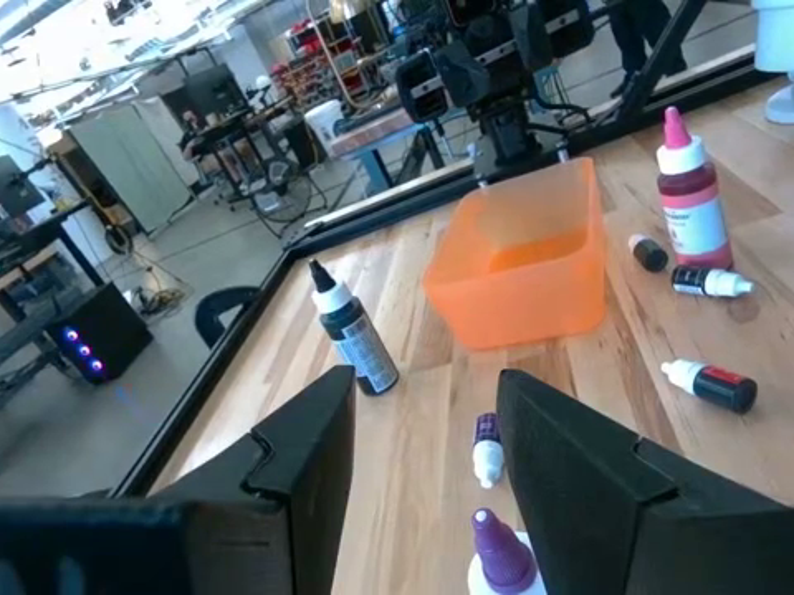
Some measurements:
Operator: To drag the purple cap at pixel (510, 569) away from the bottle at pixel (344, 319), should I pull it rightward in the picture?
Robot: yes
Operator: To wedge a folded napkin into the gap between the bottle at pixel (344, 319) and the purple cap at pixel (510, 569), which side of the bottle at pixel (344, 319) should it go against, from the camera's view: left or right?
Robot: right
Operator: To touch the bottle at pixel (344, 319), would the camera have to travel farther than the purple cap at pixel (510, 569) is from it?
Robot: yes
